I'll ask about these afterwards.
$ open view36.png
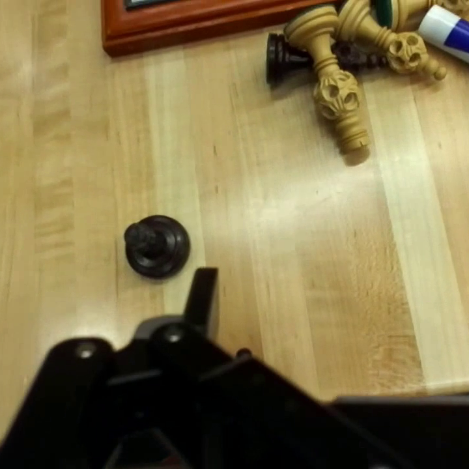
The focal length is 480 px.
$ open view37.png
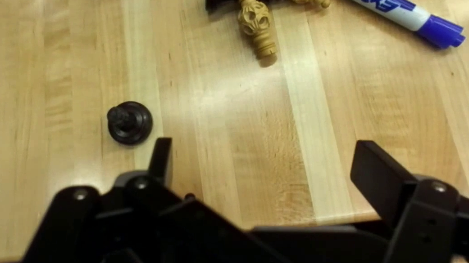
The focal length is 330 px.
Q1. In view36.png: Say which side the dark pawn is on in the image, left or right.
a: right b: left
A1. b: left

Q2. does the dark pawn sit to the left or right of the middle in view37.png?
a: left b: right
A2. a: left

